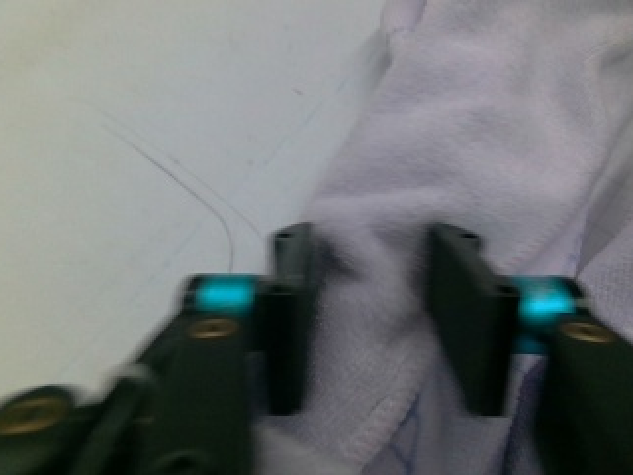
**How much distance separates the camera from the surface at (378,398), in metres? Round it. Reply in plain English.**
Looking through the camera, the surface at (378,398) is about 0.10 metres away.

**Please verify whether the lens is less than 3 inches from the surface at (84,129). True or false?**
False.

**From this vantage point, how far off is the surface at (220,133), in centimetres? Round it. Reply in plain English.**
The surface at (220,133) lies at roughly 17 centimetres from the camera.

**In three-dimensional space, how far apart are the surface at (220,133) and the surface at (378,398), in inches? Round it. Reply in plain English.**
The actual distance between the surface at (220,133) and the surface at (378,398) is close to 5 inches.

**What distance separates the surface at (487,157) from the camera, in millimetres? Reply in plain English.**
The estimated depth of the surface at (487,157) from the camera is 108 millimetres.

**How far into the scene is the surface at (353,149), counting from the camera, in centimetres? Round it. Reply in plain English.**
The depth of the surface at (353,149) is 12 centimetres.

